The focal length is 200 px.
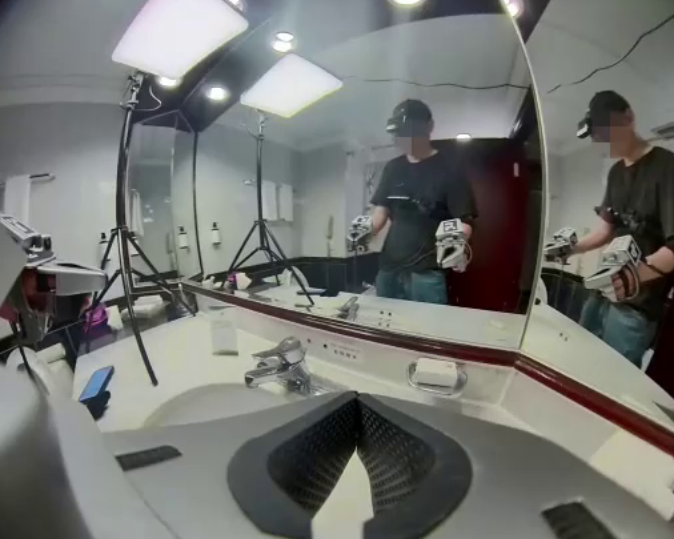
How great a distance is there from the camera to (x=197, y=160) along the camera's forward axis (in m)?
1.293

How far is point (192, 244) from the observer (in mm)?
1374

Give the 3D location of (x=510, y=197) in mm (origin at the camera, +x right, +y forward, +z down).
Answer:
(1192, 1092, -542)

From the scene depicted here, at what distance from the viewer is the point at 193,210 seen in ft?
4.391

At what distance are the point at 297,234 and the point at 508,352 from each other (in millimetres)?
2160

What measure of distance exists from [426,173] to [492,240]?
0.832 m

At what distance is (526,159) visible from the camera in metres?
0.990

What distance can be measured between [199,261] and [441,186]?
5.378 feet

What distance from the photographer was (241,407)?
34.7cm

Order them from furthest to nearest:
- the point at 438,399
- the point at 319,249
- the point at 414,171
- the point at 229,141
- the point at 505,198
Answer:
the point at 319,249
the point at 229,141
the point at 505,198
the point at 414,171
the point at 438,399

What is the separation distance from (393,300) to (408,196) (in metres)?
0.511

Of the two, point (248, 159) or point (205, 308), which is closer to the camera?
point (205, 308)

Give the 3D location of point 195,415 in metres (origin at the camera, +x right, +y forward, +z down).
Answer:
(-0.316, 0.325, 0.302)

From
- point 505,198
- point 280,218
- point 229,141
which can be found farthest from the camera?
point 280,218

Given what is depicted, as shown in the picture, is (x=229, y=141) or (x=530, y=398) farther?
(x=229, y=141)

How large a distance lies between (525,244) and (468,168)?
68.3 centimetres

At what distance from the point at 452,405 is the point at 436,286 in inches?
27.48

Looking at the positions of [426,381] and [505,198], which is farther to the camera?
[505,198]

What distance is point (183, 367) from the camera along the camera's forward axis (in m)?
0.467

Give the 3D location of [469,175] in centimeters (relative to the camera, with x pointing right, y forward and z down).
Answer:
(93.1, 122.2, -71.0)

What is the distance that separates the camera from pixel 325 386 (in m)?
0.403

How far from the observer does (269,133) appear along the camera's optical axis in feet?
5.709

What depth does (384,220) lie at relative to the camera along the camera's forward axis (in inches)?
38.83
